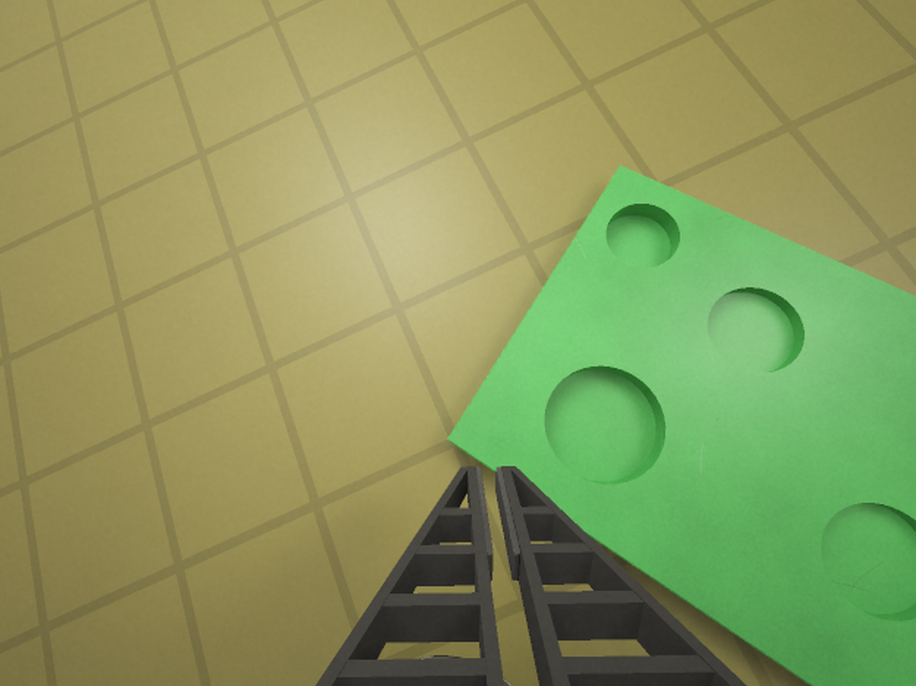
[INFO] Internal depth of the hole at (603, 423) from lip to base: 0.3 inches
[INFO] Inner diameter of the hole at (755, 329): 1.2 inches
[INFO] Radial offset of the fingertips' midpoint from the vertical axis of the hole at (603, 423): 1.6 inches
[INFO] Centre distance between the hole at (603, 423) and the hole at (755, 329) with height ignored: 2.4 inches
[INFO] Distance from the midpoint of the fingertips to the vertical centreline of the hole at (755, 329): 4.1 inches
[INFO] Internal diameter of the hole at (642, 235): 1.0 inches
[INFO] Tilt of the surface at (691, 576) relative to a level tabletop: 0°
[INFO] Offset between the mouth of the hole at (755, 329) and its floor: 0.2 inches
